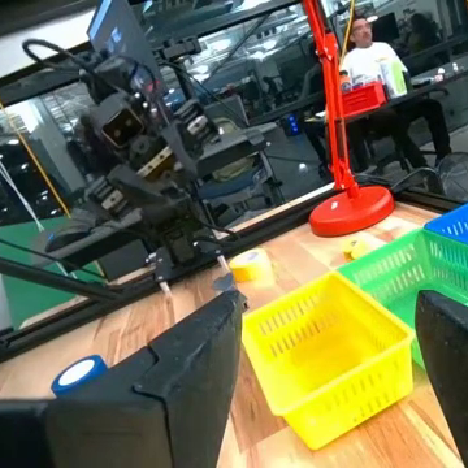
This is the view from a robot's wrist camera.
Q1. To slide the yellow basket at (326, 342) to the nearest side edge of the photo, which way should it move, left or right?
A1. Right.

Q2. If you swept your gaze across the photo from one side edge to the other, which edge, left or right, should you start from to reach the yellow basket at (326, 342) as early as possible?
A2. Right.

Q3. For a grab at the centre of this view, which way should the robot correct to get the green basket at (421, 261), right or left?
A3. Right.

